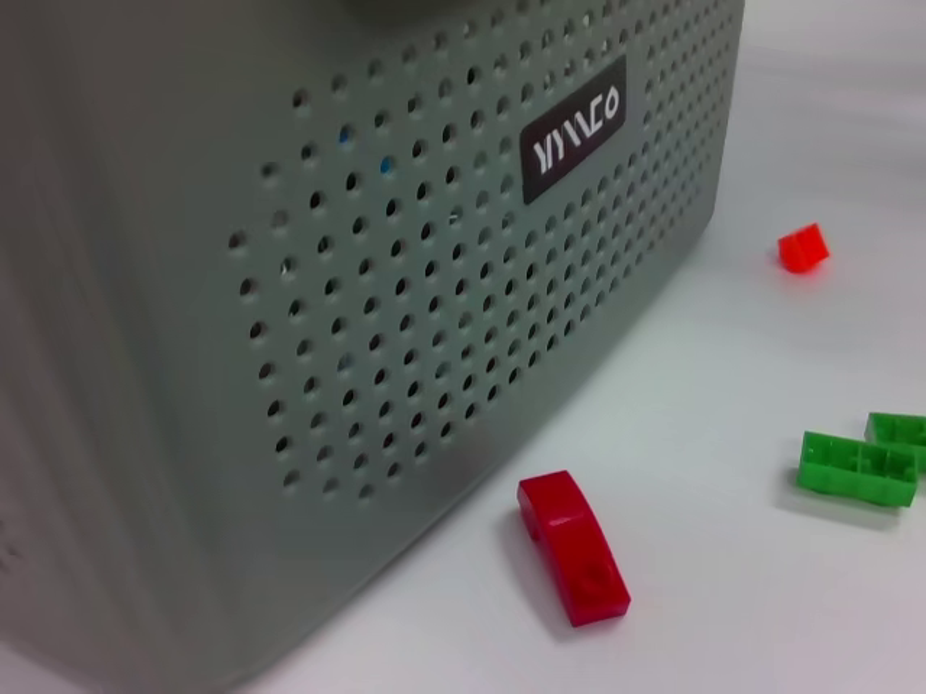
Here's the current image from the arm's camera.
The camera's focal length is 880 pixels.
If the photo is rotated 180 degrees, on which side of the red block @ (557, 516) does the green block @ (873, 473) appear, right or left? left
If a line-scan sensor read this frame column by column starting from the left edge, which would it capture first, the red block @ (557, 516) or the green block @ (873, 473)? the red block
